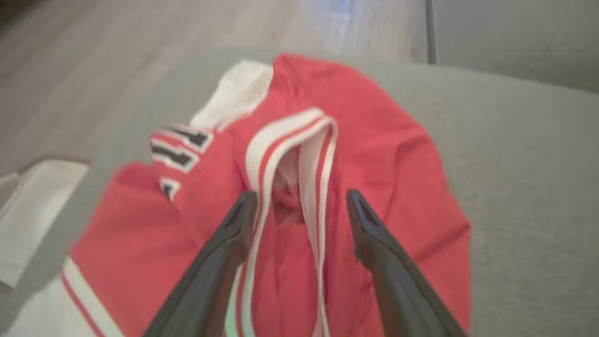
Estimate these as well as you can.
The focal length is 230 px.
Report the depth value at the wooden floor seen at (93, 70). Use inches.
It's 34.7 in away.
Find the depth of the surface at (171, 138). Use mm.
157 mm or so.
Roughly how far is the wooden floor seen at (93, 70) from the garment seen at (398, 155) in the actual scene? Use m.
Close to 1.228 m.
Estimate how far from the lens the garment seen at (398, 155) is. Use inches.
6.2 in, roughly.
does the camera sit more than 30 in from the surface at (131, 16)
yes
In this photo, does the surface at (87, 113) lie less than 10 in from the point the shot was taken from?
no
